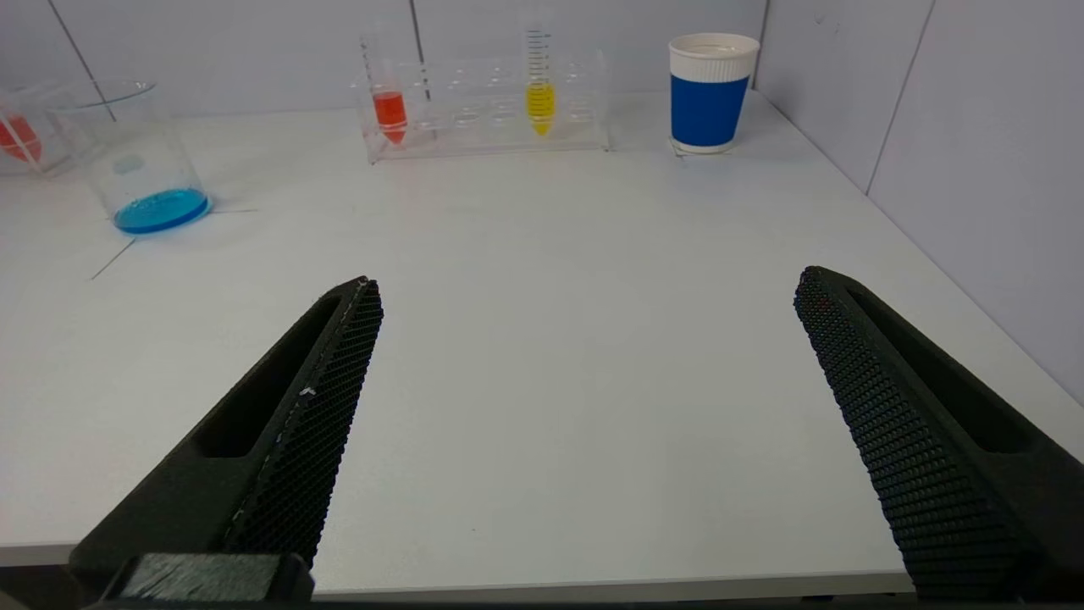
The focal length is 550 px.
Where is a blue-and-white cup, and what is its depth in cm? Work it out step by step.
Location: (713, 58)
Edge pixels: (671, 93), (744, 93)
Apparent span = 744 - 671 = 73 px
Physical span ≈ 6.4 cm
Depth = focal length × physical span / apparent span = 550 × 6.4 / 73 = 48.2 cm
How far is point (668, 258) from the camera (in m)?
0.39
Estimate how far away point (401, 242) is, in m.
0.42
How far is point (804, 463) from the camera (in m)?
0.25
